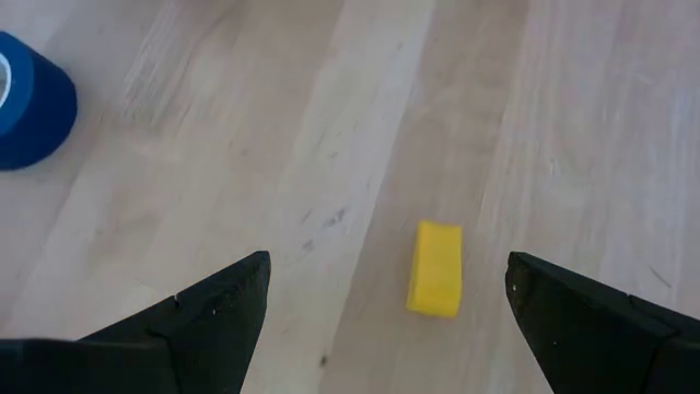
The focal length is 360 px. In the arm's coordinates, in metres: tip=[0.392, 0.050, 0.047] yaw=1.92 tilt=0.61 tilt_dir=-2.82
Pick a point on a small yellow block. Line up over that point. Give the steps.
Small yellow block: pixel (435, 273)
Where the gripper would land: (374, 272)
Error right in the image: about 0.023 m
Error up in the image: about -0.002 m
Image right, in the arm's axes = (cos(yaw), sin(yaw)) = (cos(1.92), sin(1.92)) = (-0.342, 0.940)
Image up, in the arm's axes = (-sin(yaw), cos(yaw)) = (-0.940, -0.342)
Move = error right * image right + error up * image up = 0.023 * (-0.342, 0.940) + (-0.002) * (-0.940, -0.342) = (-0.006, 0.022) m
Target = tip + move = (0.392, 0.050) + (-0.006, 0.022) = (0.386, 0.072) m
Distance to move = sqrt((-0.006)^2 + 0.022^2) = 0.023 m
Lined up to begin with (within 0.02 m)? 0.023 >= 0.02, so no
